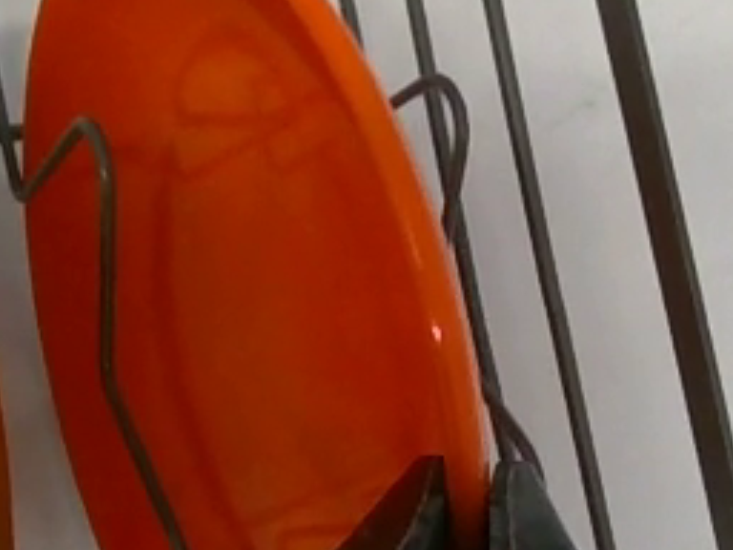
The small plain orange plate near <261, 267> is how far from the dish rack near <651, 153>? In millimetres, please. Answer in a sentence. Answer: The distance separating the dish rack near <651, 153> and the small plain orange plate near <261, 267> is roughly 148 mm.
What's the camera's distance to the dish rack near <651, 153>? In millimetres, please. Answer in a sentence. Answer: The range from the camera to the dish rack near <651, 153> is 293 mm.
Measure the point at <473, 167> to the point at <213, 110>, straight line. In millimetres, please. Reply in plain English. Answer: Straight-line distance, the point at <473, 167> to the point at <213, 110>: 112 mm.
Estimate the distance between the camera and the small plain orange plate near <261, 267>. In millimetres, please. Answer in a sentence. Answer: The small plain orange plate near <261, 267> lies at roughly 181 mm from the camera.
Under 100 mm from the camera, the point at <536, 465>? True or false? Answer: False
